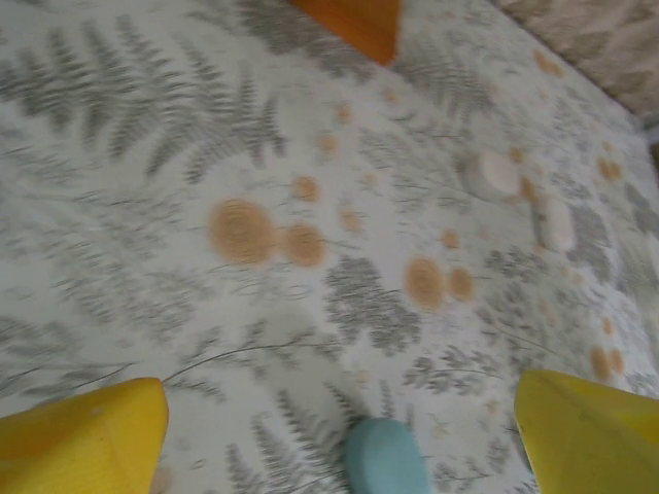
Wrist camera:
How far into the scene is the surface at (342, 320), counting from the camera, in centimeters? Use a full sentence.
The surface at (342, 320) appears at a camera distance of 25.6 centimeters.

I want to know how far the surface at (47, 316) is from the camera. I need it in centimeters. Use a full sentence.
The distance from the camera to the surface at (47, 316) is 17.2 centimeters.

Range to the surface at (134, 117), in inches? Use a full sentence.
The surface at (134, 117) is at a depth of 8.5 inches.

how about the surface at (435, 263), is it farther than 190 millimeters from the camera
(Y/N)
Y

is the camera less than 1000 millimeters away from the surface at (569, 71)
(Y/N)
Y

